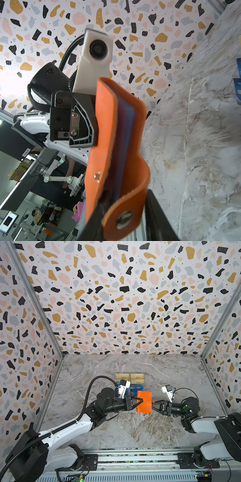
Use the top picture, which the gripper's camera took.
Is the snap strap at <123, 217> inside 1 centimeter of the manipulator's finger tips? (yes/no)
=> No.
